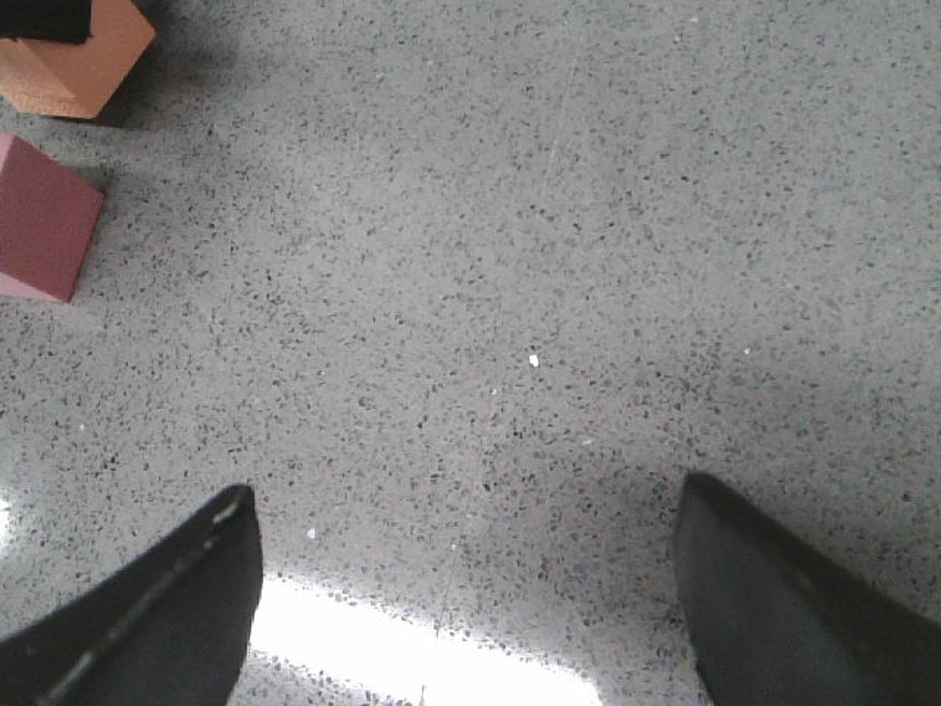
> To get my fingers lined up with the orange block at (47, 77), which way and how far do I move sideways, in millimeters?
198 mm left
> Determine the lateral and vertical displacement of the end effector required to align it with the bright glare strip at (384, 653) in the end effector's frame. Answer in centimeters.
3.5 cm left, then 14.2 cm down
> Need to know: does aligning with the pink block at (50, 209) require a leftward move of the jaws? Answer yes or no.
Yes
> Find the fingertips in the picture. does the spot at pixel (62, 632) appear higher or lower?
Lower
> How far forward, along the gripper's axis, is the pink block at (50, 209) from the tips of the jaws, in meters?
0.240 m
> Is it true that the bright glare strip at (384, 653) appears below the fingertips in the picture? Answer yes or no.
Yes
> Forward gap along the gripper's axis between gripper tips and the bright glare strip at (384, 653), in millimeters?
122 mm
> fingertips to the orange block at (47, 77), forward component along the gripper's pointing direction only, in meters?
0.258 m
